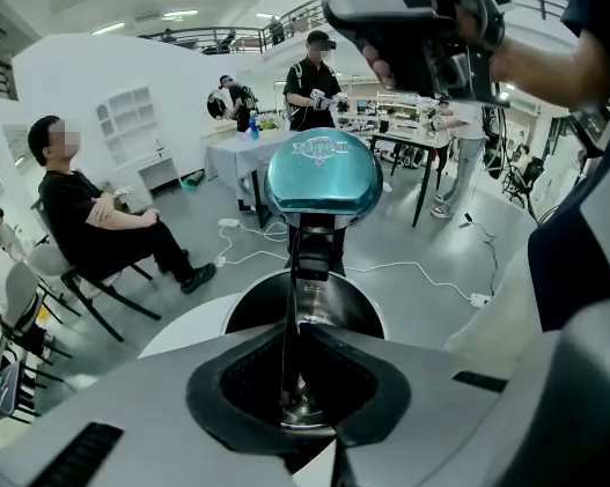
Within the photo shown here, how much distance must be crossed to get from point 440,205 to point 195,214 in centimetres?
324.0

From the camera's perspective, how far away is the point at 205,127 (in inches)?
117.38

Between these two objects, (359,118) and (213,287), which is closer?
(213,287)

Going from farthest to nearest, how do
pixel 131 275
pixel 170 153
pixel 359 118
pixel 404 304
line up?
1. pixel 359 118
2. pixel 170 153
3. pixel 131 275
4. pixel 404 304

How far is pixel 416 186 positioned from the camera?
2.353 m

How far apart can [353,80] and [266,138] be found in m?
4.436

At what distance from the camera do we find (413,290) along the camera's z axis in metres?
1.163

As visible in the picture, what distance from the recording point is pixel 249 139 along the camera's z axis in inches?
53.59

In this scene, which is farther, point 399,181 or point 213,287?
point 399,181

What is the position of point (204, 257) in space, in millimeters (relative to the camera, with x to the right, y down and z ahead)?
(-948, 136, 1501)

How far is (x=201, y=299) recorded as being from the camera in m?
1.176

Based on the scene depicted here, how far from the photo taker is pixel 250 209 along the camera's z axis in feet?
6.753

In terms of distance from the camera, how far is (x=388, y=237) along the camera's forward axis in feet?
5.182

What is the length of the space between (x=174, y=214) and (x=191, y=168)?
1.621 meters

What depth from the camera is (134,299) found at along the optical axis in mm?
1131

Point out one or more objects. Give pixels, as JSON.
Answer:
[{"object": "thin dark string", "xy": [291, 305]}, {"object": "teal lid", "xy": [324, 174]}]

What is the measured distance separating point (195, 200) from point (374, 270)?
2.631 m

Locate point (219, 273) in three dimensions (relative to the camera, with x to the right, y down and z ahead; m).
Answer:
(-0.713, 0.256, 1.358)
